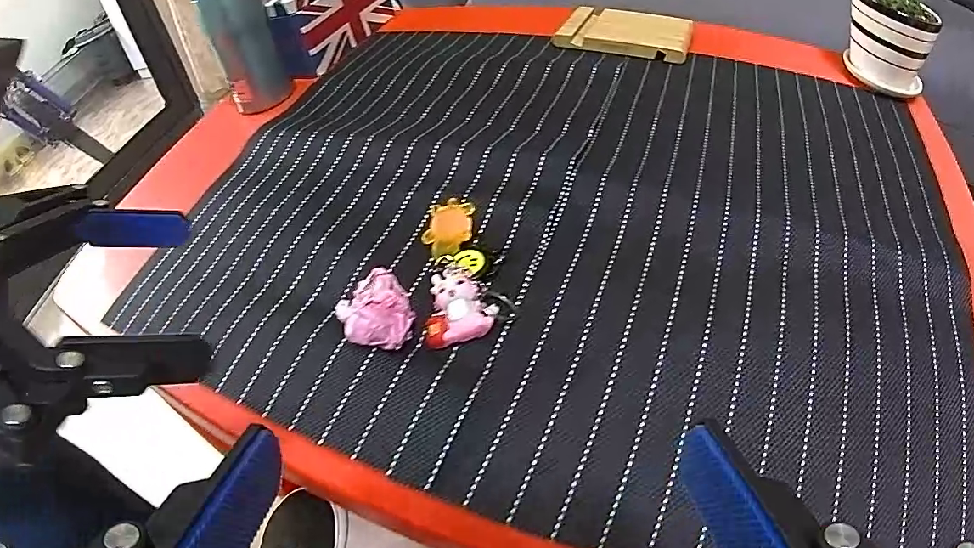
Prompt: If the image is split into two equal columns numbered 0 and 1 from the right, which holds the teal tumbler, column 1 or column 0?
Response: Column 1.

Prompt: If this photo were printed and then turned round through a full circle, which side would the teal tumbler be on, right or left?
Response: Left.

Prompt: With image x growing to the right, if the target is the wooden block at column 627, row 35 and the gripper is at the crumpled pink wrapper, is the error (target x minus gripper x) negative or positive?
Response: Positive.

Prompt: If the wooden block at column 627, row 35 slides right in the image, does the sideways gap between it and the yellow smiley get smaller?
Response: No.

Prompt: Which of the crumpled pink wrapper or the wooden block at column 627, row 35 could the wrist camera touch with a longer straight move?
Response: The wooden block.

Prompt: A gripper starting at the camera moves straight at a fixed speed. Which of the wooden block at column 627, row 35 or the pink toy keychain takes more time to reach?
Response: The wooden block.

